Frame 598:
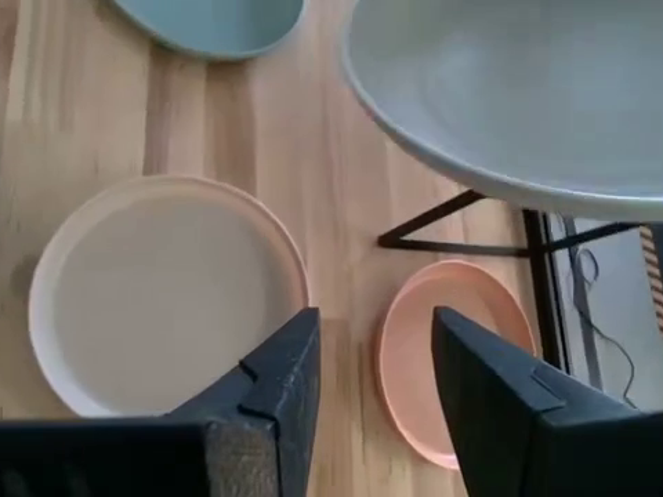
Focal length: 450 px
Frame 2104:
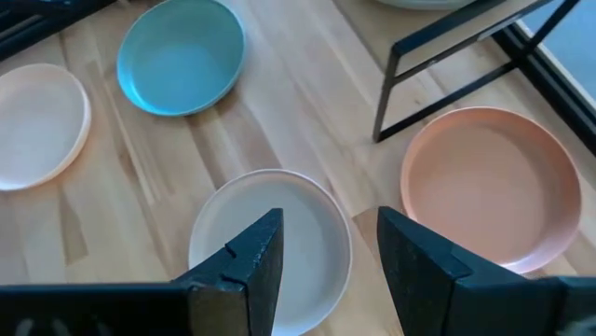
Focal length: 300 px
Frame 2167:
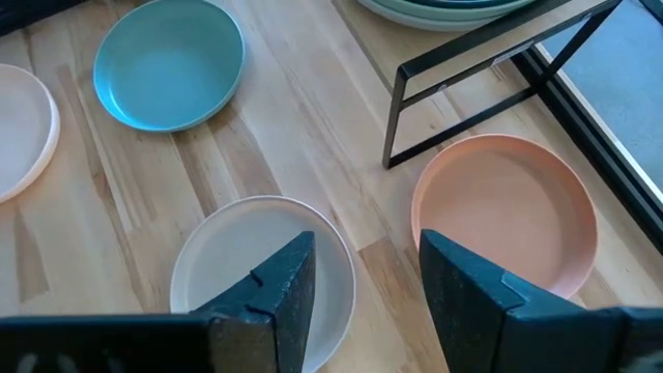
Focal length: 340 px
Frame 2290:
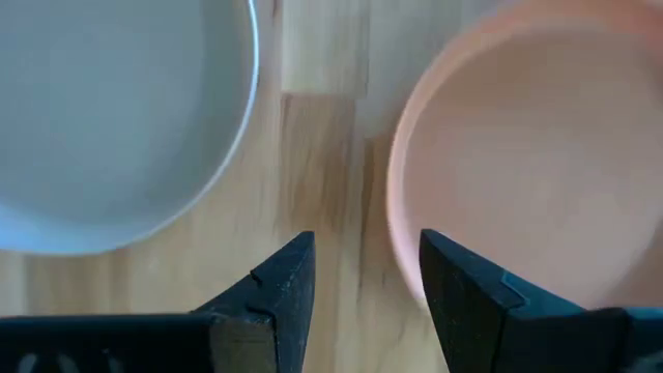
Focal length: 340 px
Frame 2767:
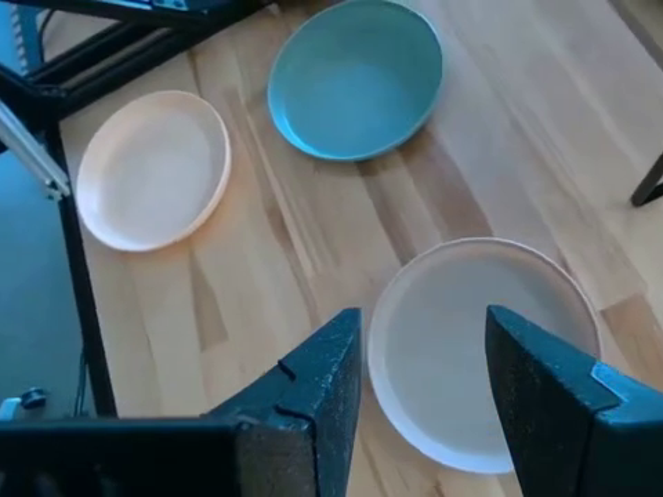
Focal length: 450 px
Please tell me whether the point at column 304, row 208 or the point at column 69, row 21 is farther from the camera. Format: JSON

{"value": "point at column 69, row 21"}

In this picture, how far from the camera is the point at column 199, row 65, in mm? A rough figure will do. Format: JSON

{"value_mm": 553}

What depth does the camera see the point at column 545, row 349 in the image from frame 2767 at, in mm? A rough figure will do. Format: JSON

{"value_mm": 77}

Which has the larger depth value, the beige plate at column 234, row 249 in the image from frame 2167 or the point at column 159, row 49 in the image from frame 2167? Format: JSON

{"value": "point at column 159, row 49 in the image from frame 2167"}

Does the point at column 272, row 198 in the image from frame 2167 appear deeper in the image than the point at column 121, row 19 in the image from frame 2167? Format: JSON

{"value": false}

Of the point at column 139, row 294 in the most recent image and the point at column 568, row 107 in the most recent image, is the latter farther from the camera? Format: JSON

{"value": false}

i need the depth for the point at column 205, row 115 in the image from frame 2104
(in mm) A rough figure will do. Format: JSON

{"value_mm": 411}

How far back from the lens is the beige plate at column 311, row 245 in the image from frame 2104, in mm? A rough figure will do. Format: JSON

{"value_mm": 354}

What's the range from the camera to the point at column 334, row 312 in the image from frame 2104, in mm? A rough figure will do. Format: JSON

{"value_mm": 334}

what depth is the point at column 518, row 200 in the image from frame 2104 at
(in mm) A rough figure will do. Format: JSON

{"value_mm": 340}

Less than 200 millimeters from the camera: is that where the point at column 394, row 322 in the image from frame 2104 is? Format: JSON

{"value": false}

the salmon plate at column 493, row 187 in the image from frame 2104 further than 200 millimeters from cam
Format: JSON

{"value": true}

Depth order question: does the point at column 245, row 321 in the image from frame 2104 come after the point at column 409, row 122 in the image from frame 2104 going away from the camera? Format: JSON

{"value": false}

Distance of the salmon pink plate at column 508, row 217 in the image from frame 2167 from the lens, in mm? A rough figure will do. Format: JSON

{"value_mm": 360}

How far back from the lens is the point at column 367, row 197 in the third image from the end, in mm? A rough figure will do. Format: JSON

{"value_mm": 373}

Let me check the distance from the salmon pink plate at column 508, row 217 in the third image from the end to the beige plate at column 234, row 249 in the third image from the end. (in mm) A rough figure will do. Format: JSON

{"value_mm": 298}

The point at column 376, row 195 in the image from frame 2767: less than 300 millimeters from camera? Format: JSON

{"value": false}

